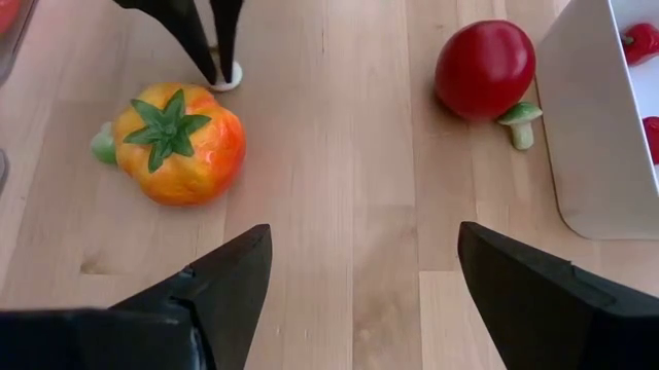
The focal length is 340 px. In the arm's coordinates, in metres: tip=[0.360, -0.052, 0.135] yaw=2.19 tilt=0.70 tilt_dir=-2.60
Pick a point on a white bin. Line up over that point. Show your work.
White bin: pixel (598, 96)
Going straight down, the gripper lands at: (332, 276)
Offset right in the picture ≈ 0.173 m
Offset up in the picture ≈ 0.111 m
Picture right, in the arm's axes = (cos(yaw), sin(yaw)) = (cos(2.19), sin(2.19)) = (-0.580, 0.814)
Picture up, in the arm's axes = (-sin(yaw), cos(yaw)) = (-0.814, -0.580)
Move = offset right · picture right + offset up · picture up = 0.173 · (-0.580, 0.814) + 0.111 · (-0.814, -0.580) = (-0.191, 0.076) m
Goal = tip + move = (0.360, -0.052) + (-0.191, 0.076) = (0.169, 0.024) m
Distance to move = √((-0.191)² + 0.076²) = 0.206 m
Already lined up (within 0.02 m)? 0.206 ≥ 0.02, so no
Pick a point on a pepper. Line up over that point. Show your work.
Pepper: pixel (172, 140)
Going straight down, the gripper lands at: (332, 276)
Offset right in the picture ≈ -0.096 m
Offset up in the picture ≈ 0.070 m
Picture right, in the arm's axes = (cos(yaw), sin(yaw)) = (cos(2.19), sin(2.19)) = (-0.580, 0.814)
Picture up, in the arm's axes = (-sin(yaw), cos(yaw)) = (-0.814, -0.580)
Move = offset right · picture right + offset up · picture up = -0.096 · (-0.580, 0.814) + 0.070 · (-0.814, -0.580) = (-0.001, -0.119) m
Goal = tip + move = (0.360, -0.052) + (-0.001, -0.119) = (0.359, -0.171) m
Distance to move = √((-0.001)² + (-0.119)²) = 0.119 m
Already lined up (within 0.02 m)? 0.119 ≥ 0.02, so no
